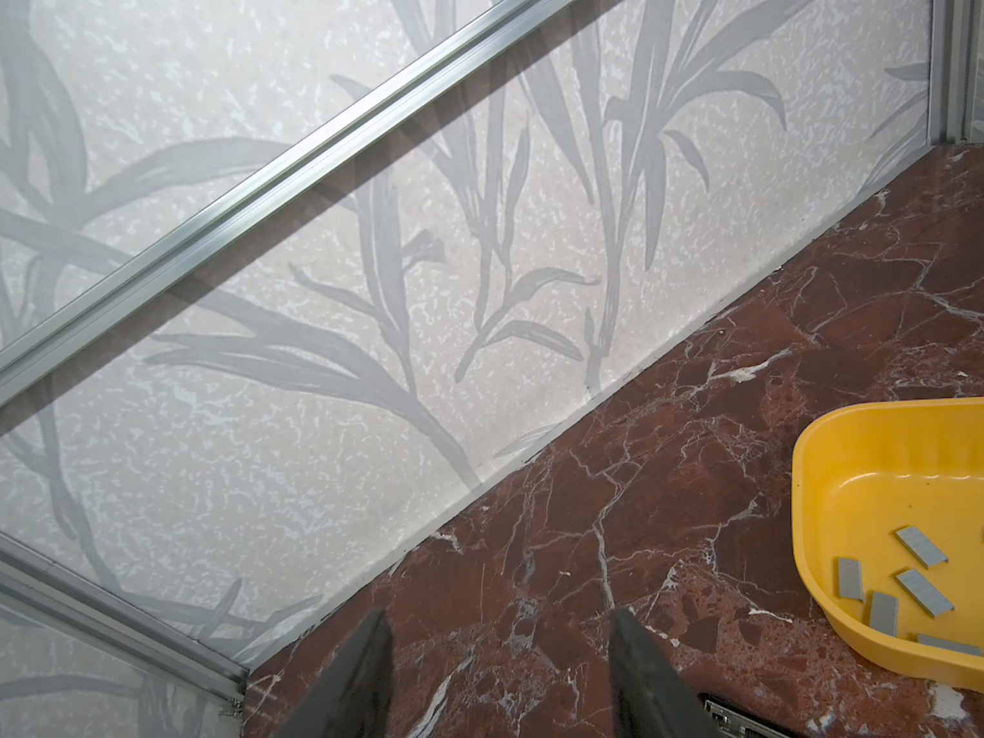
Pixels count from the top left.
how much to move the arm left or right and up or down so it lines up with the metal channel located at (752, 731)
Answer:
6.0 in right / 7.9 in down
Is the gripper going to be short of the yellow tray located at (820, 510) even after moving 4 in in the direction it points? (Y/N)
Answer:
Y
Determine whether the staples located at (920, 546) is within 20 in of the end-effector fingertips. (Y/N)
Answer:
Y
Is the gripper more to the left than the yellow tray located at (820, 510) is? (Y/N)
Answer:
Y
